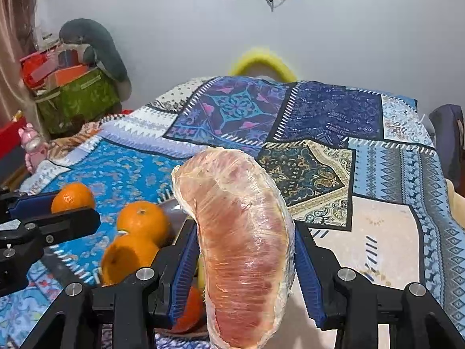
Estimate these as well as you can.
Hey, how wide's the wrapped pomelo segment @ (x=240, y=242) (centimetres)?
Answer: ~4.4 centimetres.
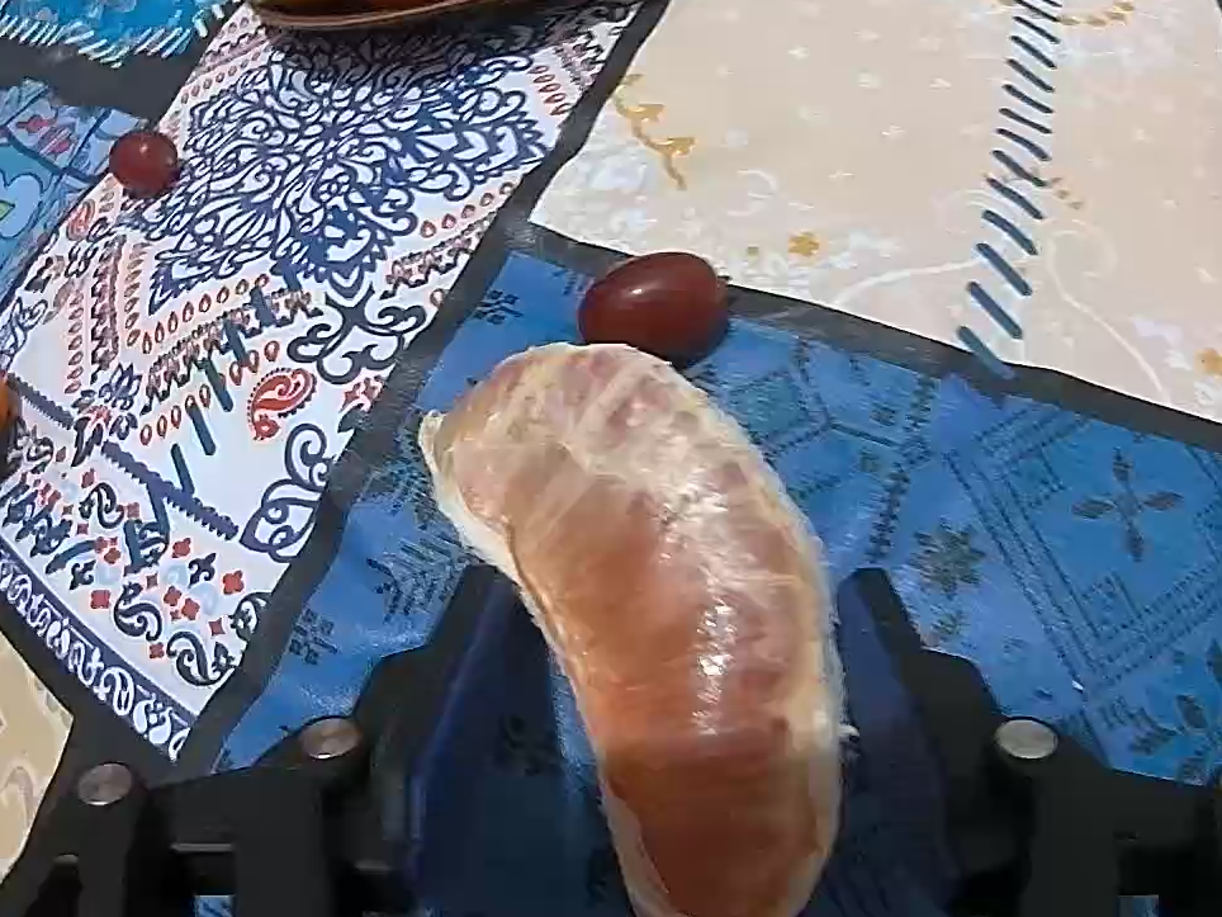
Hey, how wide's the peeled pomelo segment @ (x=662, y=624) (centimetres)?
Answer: ~3.9 centimetres.
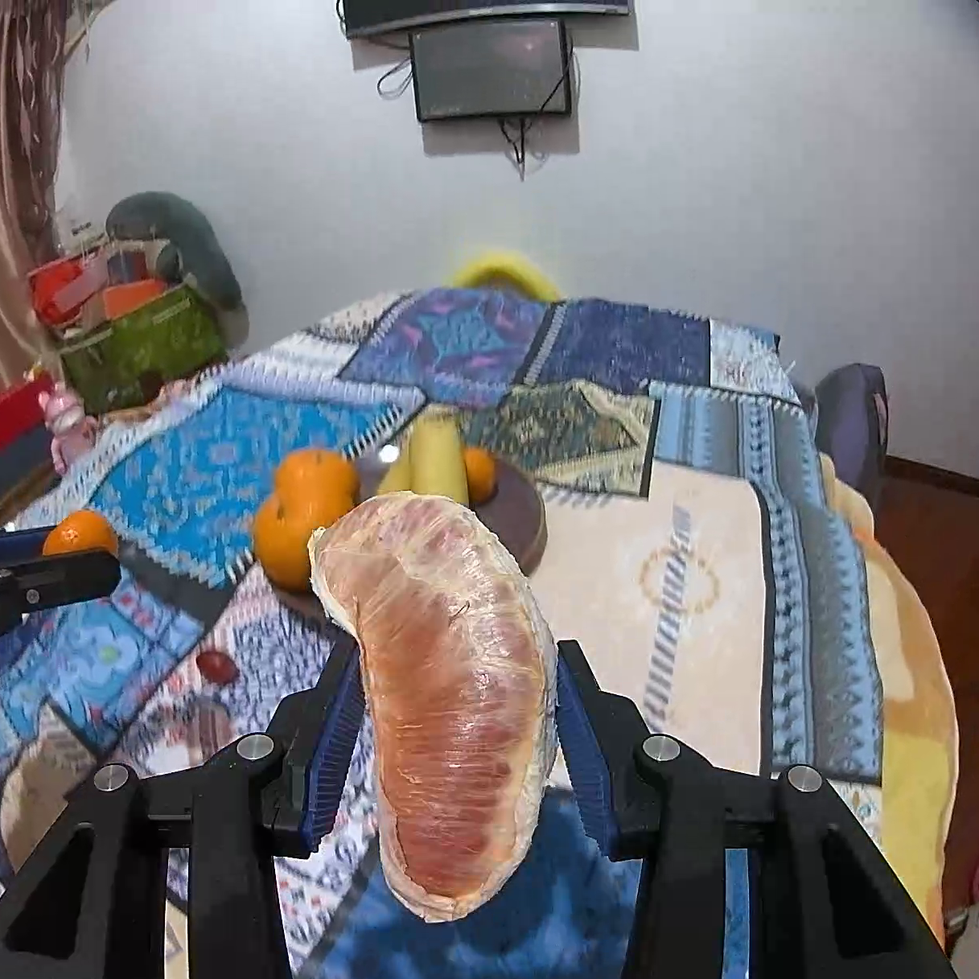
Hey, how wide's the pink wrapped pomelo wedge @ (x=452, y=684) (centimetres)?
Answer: ~4.2 centimetres.
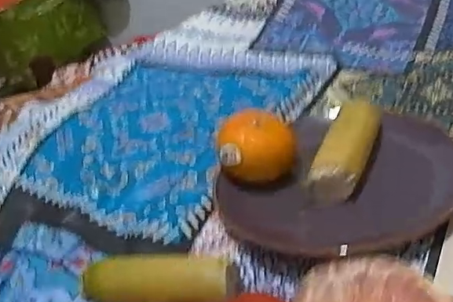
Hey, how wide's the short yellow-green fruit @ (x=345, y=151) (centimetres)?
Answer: ~3.8 centimetres.
